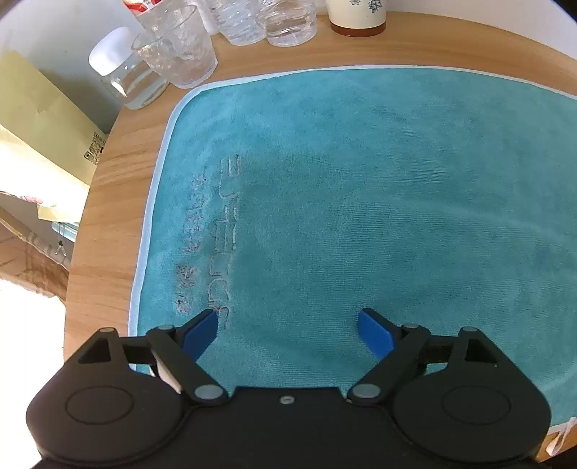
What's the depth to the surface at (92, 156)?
277 mm

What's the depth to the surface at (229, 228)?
190 mm

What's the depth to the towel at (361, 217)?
168 mm

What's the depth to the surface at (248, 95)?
219 mm

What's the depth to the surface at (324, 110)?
195 mm

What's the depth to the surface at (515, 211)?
140 mm

